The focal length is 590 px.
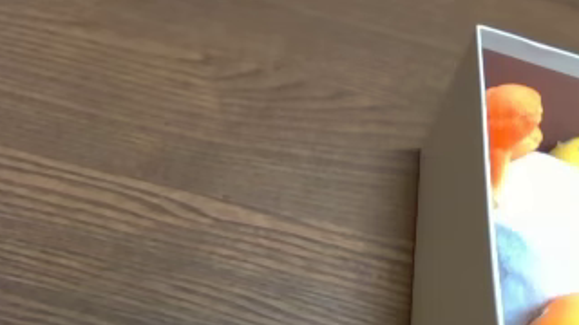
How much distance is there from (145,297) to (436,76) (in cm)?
27.2

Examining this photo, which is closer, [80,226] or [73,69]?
[80,226]

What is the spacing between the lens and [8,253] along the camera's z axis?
264 mm

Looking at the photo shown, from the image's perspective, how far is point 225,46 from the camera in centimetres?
40.8

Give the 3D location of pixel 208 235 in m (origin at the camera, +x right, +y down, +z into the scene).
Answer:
(-0.038, 0.035, 0.290)

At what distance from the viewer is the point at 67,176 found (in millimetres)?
301

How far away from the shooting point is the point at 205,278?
27.3cm

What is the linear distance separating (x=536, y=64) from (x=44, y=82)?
0.276 metres

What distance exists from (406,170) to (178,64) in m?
0.160

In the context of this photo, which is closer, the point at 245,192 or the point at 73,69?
the point at 245,192

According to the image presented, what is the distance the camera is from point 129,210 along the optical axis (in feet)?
0.958

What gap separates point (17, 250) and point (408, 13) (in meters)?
0.358

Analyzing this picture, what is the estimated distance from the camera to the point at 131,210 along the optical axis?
292 mm

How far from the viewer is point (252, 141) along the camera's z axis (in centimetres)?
34.3

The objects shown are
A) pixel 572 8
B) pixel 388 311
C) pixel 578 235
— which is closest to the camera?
pixel 578 235

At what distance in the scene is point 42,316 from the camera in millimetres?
246

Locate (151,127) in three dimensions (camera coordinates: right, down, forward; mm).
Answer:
(-77, -20, 337)

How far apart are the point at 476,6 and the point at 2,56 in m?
0.395

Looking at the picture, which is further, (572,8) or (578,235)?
(572,8)

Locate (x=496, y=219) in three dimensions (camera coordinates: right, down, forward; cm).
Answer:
(9.3, 2.6, 25.6)

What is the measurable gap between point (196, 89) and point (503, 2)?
343 millimetres

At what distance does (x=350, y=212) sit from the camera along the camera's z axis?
31.9 centimetres

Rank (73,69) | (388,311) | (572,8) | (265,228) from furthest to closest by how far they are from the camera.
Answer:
(572,8), (73,69), (265,228), (388,311)
